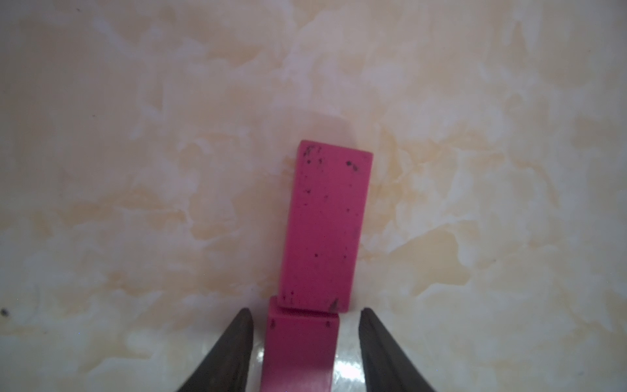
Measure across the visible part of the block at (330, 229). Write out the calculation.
Physical size: about 2.7 cm
Edges: (288, 222), (360, 234)
Apparent size = sqrt((360 - 288)^2 + (234 - 222)^2) = 73 px
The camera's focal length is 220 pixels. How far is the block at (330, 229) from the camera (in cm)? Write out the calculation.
Depth = focal length * physical size / apparent size = 220 * 2.7 / 73 = 8.1 cm
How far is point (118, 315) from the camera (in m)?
0.09
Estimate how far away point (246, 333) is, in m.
0.08
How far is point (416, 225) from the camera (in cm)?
10.1
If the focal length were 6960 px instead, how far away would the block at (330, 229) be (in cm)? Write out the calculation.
Depth = focal length * physical size / apparent size = 6960 * 2.7 / 73 = 257.4 cm
